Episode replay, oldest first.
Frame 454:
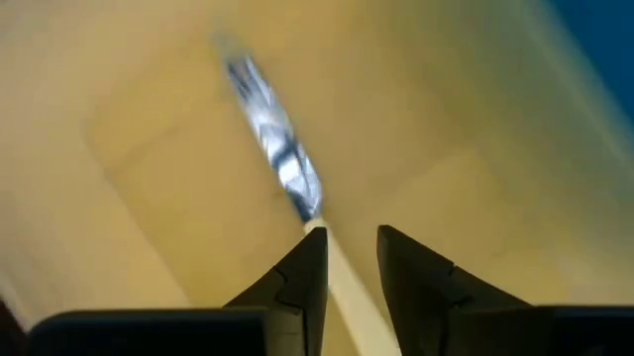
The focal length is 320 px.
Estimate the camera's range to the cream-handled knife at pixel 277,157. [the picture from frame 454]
approximately 15.7 cm

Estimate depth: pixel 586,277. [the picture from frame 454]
approximately 16.2 cm

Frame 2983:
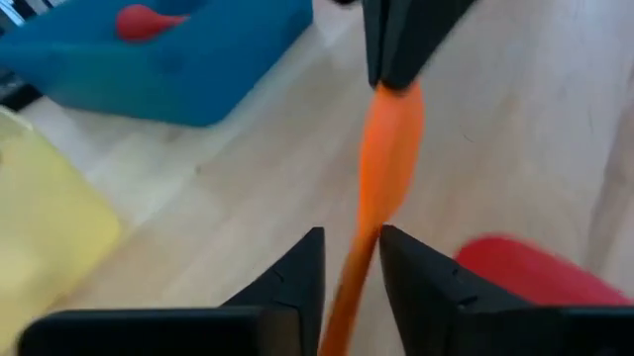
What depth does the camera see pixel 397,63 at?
approximately 11.3 cm

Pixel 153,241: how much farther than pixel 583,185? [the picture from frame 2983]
approximately 3.8 cm

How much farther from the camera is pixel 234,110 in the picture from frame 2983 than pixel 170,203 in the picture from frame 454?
7.5 cm

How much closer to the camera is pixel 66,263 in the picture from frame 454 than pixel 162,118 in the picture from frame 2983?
8.3 cm

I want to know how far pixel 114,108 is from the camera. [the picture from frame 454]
approximately 15.7 cm

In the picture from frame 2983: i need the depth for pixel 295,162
approximately 17.9 cm

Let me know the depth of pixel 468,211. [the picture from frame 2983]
approximately 13.3 cm

